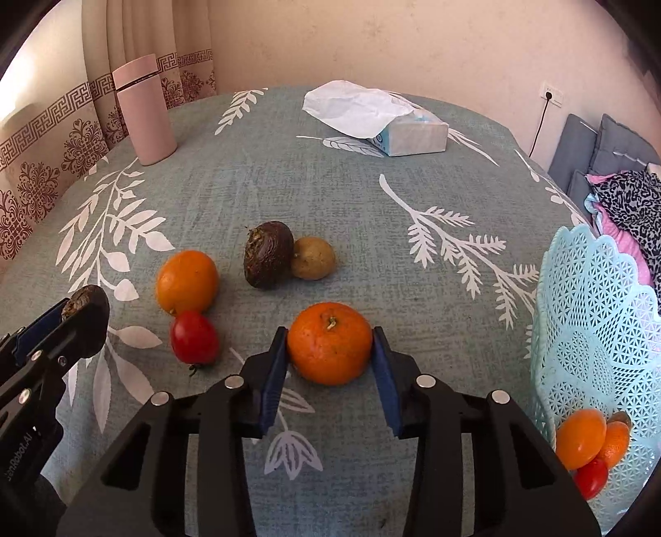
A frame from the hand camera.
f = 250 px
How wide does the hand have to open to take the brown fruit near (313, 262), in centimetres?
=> Just about 2.4 centimetres.
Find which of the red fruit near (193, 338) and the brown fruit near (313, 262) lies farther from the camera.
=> The more distant is the brown fruit.
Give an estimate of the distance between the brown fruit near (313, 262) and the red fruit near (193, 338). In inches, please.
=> About 3.0 inches, straight-line.
